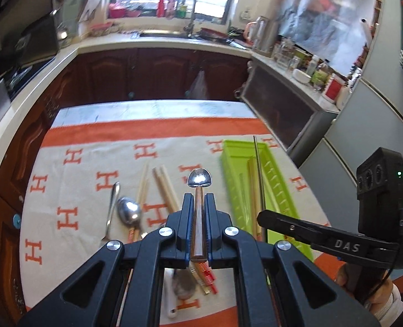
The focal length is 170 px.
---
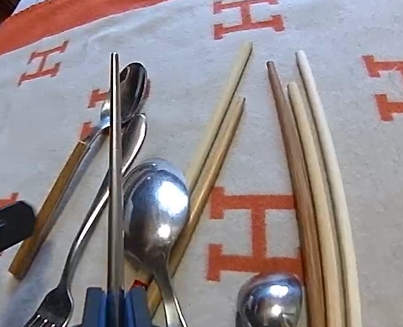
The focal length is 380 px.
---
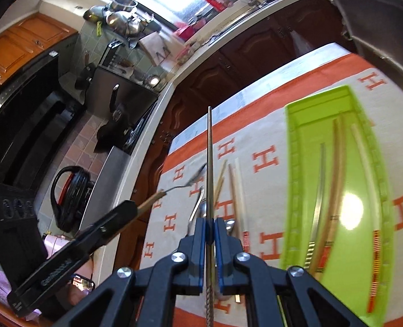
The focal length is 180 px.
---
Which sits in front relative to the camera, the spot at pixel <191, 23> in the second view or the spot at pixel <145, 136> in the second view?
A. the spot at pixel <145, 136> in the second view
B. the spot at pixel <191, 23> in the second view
A
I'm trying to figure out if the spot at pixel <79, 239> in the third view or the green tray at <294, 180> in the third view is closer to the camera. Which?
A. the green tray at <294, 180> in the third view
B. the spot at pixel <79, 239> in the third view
B
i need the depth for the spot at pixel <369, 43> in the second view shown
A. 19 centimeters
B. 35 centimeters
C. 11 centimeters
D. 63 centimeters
A
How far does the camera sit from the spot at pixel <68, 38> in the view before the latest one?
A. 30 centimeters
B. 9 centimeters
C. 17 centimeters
A
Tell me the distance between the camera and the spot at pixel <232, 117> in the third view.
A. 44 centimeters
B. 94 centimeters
A
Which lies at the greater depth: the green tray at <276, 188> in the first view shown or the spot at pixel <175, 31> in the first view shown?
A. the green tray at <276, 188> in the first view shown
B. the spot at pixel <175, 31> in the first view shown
B
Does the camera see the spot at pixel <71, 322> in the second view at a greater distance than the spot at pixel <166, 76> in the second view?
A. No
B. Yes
A
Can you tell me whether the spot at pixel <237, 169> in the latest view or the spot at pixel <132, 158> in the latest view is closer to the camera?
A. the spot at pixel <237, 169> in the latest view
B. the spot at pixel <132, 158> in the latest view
A
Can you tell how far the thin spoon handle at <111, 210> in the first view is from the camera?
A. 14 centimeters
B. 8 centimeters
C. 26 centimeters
C
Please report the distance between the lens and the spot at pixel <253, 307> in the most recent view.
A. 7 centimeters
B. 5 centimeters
B
